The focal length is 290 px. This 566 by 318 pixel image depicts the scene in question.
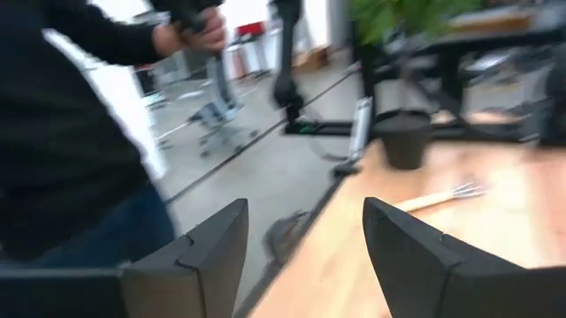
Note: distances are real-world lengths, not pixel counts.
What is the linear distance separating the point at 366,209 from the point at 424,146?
50.9 cm

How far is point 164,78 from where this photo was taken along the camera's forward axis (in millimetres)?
5547

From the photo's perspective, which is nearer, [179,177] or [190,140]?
[179,177]

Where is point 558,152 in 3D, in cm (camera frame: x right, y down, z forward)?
(51.6, -1.5, 52.6)

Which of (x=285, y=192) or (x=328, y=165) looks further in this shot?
(x=328, y=165)

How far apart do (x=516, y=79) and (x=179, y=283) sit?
4.139 meters

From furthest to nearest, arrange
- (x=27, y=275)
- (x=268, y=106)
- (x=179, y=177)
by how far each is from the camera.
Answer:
(x=268, y=106) → (x=179, y=177) → (x=27, y=275)

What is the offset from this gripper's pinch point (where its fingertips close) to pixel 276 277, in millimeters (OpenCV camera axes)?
(-16, 151, 303)

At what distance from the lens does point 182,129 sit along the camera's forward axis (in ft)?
13.594

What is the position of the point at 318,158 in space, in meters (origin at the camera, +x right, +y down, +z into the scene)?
(0.336, -0.019, 2.502)

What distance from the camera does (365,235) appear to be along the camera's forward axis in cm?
10.3

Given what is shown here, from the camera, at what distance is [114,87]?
94.92 inches

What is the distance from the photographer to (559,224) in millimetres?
387

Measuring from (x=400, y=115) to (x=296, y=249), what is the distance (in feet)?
1.186

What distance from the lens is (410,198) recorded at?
501 millimetres

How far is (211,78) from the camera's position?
9.215ft

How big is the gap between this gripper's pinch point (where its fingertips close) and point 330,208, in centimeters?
43.0

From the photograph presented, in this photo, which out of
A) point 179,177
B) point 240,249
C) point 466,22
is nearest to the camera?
point 240,249

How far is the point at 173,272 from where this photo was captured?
0.051 meters

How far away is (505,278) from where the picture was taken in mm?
48

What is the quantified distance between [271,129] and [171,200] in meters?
1.491

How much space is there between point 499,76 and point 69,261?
4072 millimetres

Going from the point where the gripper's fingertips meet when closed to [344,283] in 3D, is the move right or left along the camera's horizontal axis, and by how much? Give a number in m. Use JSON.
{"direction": "right", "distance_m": 0.075}

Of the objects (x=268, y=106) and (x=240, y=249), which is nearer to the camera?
(x=240, y=249)

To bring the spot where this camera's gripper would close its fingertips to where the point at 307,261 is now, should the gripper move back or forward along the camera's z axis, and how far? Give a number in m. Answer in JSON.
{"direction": "forward", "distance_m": 0.320}

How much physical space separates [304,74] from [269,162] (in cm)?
342.6

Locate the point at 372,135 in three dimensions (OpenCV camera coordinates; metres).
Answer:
(0.230, -0.062, 0.711)
